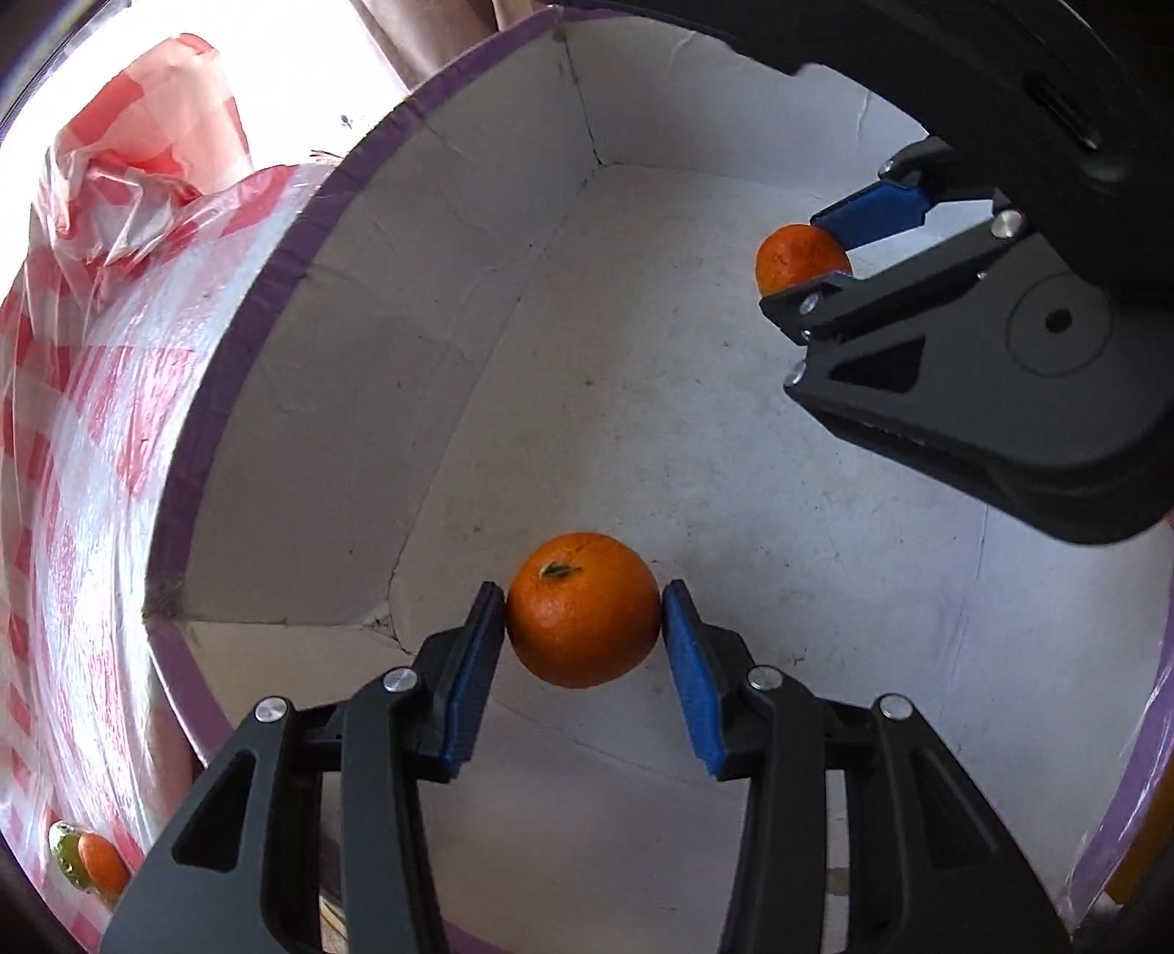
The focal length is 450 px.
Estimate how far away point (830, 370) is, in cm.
7.4
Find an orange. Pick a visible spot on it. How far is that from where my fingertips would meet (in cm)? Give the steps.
Where the fingertips would meet: at (584, 600), depth ≈ 13.1 cm
Orange: at (585, 597), depth ≈ 9.8 cm
Ahead = object depth - fingertip depth = 9.8 - 13.1 = -3.3 cm
Right of the fingertips ≈ 0.0 cm
Down from the fingertips ≈ -0.9 cm
Straight-line distance = √(ahead² + right² + down²) = √((-3.3)² + 0.0² + (-0.9)²) = 3.4 cm
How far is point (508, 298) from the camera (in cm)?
20.4
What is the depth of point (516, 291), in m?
0.208
